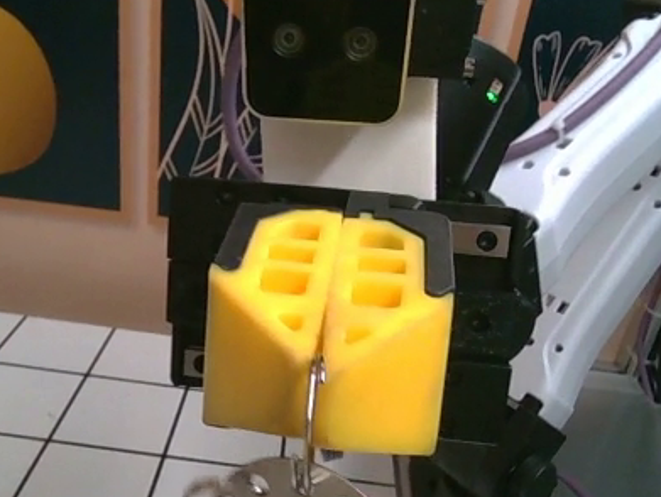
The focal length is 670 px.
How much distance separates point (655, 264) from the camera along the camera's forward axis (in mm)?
432

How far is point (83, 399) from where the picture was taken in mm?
601

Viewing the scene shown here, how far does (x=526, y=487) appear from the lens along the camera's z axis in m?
0.412

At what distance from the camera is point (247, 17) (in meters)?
0.171

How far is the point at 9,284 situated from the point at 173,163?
0.838 feet

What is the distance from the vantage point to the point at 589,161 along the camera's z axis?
13.91 inches

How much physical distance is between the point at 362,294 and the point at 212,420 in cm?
4.0

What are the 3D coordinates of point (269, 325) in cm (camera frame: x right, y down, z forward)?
(-1.1, 1.4, 12.0)

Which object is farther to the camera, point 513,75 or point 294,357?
point 513,75

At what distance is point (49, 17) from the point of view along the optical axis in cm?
66.9

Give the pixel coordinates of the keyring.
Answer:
(310, 416)

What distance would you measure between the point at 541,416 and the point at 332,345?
340mm

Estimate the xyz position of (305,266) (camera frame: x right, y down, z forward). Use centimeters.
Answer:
(-0.5, 0.4, 14.1)

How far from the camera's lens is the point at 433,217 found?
0.551 feet

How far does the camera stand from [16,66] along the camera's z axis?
0.687m

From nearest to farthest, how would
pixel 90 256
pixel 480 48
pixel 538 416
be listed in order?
pixel 480 48
pixel 538 416
pixel 90 256

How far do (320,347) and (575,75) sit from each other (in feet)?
2.111

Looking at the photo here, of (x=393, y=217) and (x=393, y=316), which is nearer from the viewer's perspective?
(x=393, y=316)
